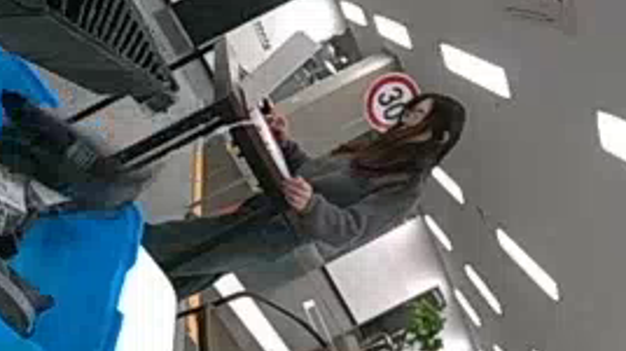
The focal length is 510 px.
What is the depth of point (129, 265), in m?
0.549
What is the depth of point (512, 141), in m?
4.561
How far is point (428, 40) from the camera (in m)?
5.330
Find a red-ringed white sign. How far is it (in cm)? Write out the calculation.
Position in the image: (393, 90)
Opposite edges: (370, 121), (405, 75)
Size in the image = √((405 − 370)² + (121 − 75)²) = 58 px
Real size ≈ 45.2 cm
Distance from the camera = focal length × real size ÷ size in the image = 510 × 45.2 ÷ 58 = 397.4 cm
